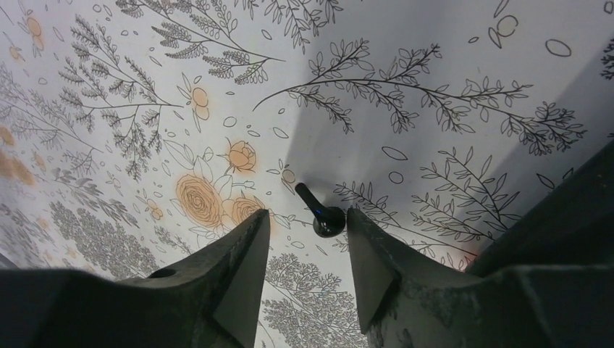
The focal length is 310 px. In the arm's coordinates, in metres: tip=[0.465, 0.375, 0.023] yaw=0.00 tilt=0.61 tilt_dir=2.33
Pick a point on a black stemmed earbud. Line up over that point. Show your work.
Black stemmed earbud: at (329, 221)
Where the gripper would land: (316, 206)
Offset right in the image ≈ 0.008 m
Offset up in the image ≈ -0.006 m
Image right, in the arm's axes = (cos(yaw), sin(yaw)) = (cos(0.00), sin(0.00)) = (1.000, 0.000)
Image up, in the arm's axes = (-sin(yaw), cos(yaw)) = (0.000, 1.000)
Move = offset right * image right + offset up * image up = 0.008 * (1.000, 0.000) + (-0.006) * (0.000, 1.000) = (0.008, -0.006) m
Target = tip + move = (0.465, 0.375) + (0.008, -0.006) = (0.473, 0.369) m
Length of the move = sqrt(0.008^2 + (-0.006)^2) = 0.010 m
Lined up already (within 0.02 m)? 0.010 < 0.02, so yes
